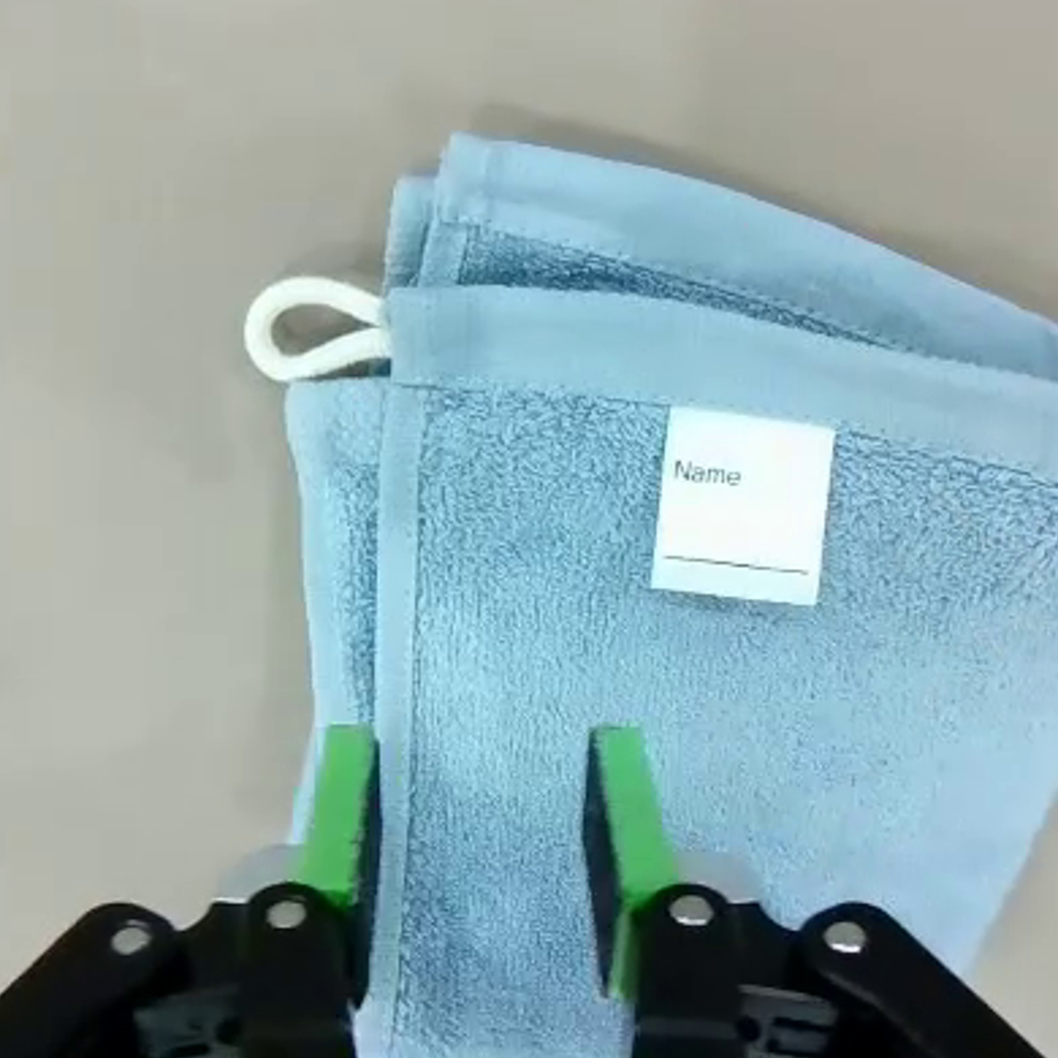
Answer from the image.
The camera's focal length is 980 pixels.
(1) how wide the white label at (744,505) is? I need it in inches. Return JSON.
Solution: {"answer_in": 1.3}
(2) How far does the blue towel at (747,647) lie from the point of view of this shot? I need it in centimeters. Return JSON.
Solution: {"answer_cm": 18.4}
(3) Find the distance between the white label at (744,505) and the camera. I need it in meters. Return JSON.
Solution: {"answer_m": 0.181}
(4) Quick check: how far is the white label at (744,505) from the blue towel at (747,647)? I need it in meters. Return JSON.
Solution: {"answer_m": 0.028}
